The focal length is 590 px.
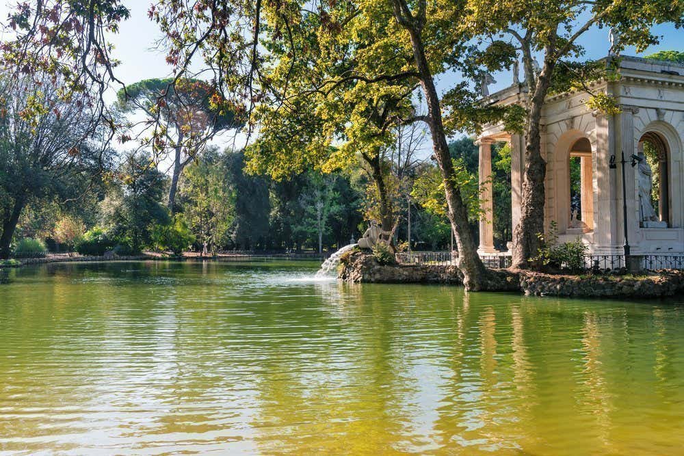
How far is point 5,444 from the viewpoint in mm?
4863

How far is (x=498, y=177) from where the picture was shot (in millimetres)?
55438

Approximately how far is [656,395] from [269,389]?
14.0 feet

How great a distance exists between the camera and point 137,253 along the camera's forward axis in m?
61.1

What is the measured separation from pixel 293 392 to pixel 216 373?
1497 millimetres

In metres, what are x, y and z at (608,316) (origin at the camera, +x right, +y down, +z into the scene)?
(6.26, 2.09, 13.93)

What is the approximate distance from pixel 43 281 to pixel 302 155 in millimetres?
13076

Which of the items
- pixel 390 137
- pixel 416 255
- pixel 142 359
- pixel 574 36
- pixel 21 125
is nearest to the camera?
pixel 142 359

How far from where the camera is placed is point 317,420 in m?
5.53

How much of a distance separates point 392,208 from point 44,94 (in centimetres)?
2858

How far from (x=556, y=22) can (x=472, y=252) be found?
8218 millimetres

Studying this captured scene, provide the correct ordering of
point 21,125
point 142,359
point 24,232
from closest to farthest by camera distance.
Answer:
point 142,359, point 21,125, point 24,232

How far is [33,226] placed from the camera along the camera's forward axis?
58375 millimetres

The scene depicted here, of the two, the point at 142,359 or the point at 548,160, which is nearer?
the point at 142,359

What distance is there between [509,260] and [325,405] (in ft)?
73.1

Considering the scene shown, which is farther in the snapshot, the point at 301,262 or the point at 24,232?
the point at 24,232

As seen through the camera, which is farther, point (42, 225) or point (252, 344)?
point (42, 225)

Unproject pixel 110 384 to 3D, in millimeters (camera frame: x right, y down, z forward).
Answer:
(-2745, 1857, 7027)

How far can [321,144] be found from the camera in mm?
25812

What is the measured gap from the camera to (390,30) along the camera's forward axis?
79.0 ft

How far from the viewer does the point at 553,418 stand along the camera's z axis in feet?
18.4

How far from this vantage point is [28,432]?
5.17 metres

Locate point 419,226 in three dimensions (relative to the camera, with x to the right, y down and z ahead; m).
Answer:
(8.47, -0.15, 64.69)
